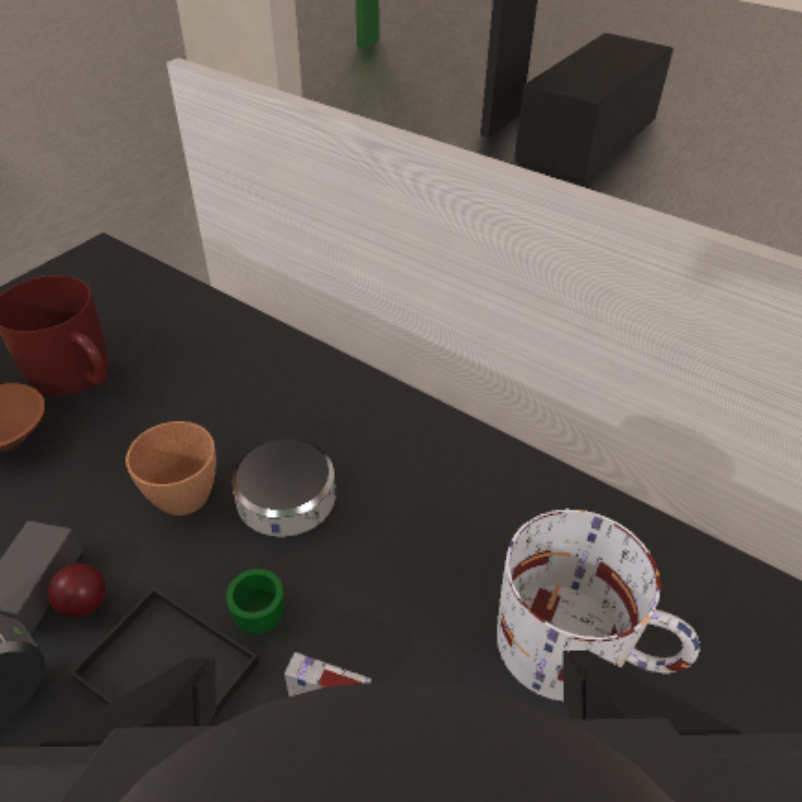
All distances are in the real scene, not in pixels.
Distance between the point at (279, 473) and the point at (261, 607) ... 11.0 cm
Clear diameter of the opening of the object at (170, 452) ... 6.7 cm
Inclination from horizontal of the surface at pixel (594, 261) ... 90°
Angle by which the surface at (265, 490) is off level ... 0°
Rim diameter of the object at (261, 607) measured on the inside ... 3.2 cm
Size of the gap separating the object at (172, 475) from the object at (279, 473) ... 1.5 cm
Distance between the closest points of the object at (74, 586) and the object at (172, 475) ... 6.8 cm
